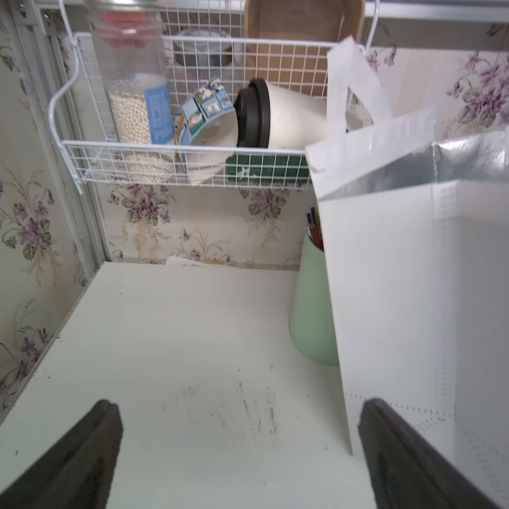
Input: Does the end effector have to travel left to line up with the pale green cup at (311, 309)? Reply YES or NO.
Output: NO.
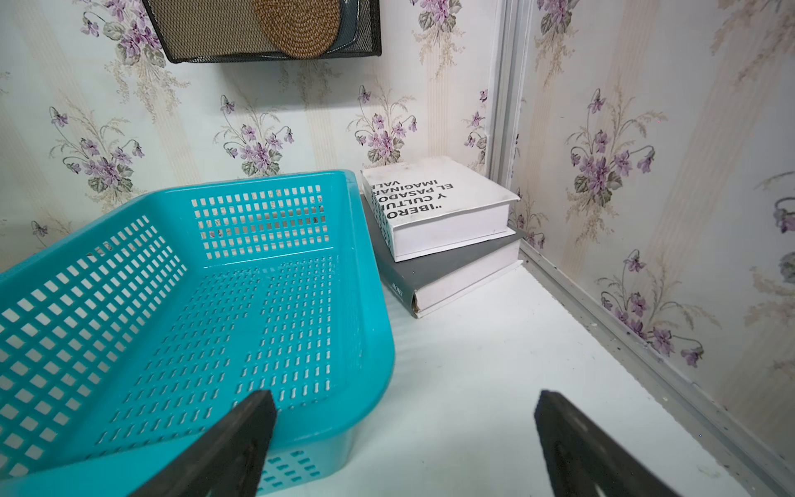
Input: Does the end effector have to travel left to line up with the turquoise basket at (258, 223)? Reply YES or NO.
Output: YES.
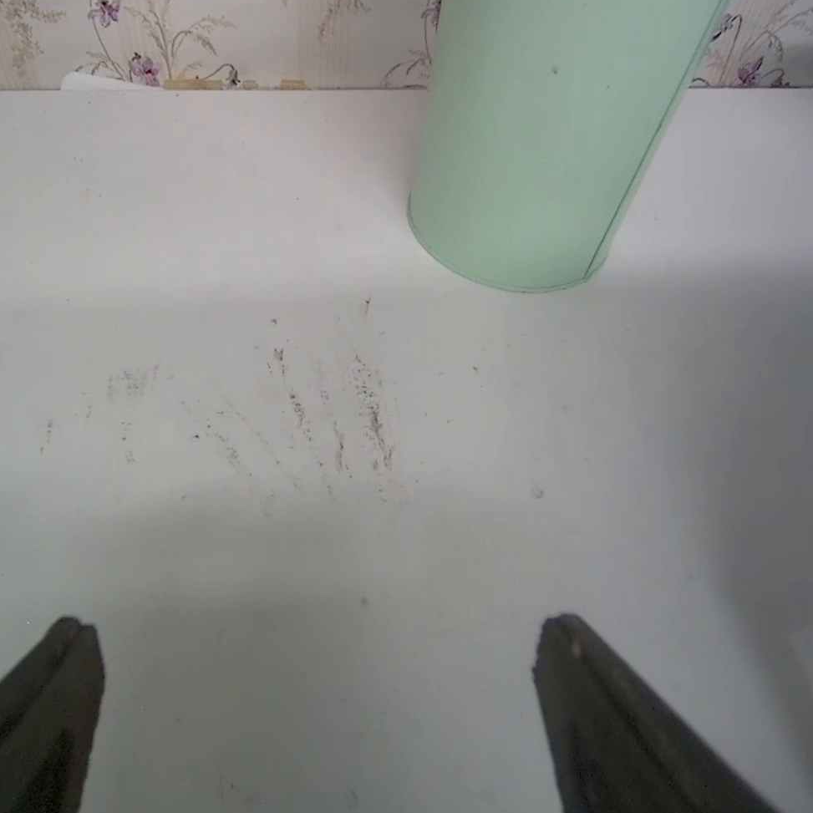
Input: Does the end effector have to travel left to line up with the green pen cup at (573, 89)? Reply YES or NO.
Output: NO.
